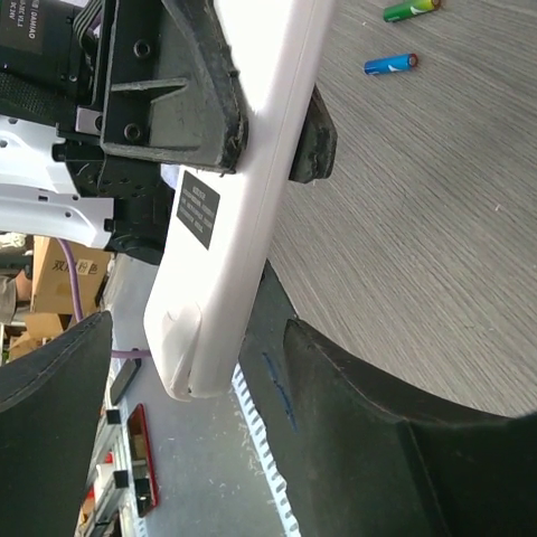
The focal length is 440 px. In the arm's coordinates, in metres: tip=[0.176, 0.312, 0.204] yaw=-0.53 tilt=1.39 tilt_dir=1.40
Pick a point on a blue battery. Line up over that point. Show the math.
Blue battery: pixel (403, 62)
Spot straight below the gripper: (197, 320)
Offset right in the picture ≈ -0.023 m (as if seen from straight overhead; perspective puts the point's pixel right of the landing spot)
Offset up in the picture ≈ 0.202 m
Picture right, in the arm's axes = (cos(yaw), sin(yaw)) = (cos(-0.53), sin(-0.53)) = (0.863, -0.506)
Picture up, in the arm's axes = (-sin(yaw), cos(yaw)) = (0.506, 0.863)
Move = offset right · picture right + offset up · picture up = -0.023 · (0.863, -0.506) + 0.202 · (0.506, 0.863) = (0.082, 0.186) m
New position = tip + move = (0.176, 0.312) + (0.082, 0.186) = (0.258, 0.498) m
Distance to move = √(0.082² + 0.186²) = 0.203 m
Lined up before moving (within 0.02 m)? 0.203 ≥ 0.02, so no
